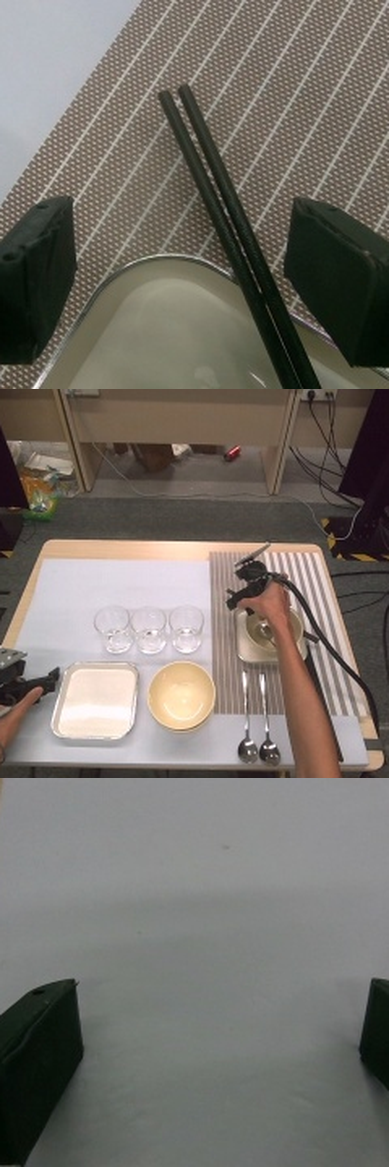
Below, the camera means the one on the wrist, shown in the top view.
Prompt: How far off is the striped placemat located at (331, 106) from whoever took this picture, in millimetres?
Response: roughly 148 millimetres

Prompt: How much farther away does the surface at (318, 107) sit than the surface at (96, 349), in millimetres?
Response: roughly 22 millimetres

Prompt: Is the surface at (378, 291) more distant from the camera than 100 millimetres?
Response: no

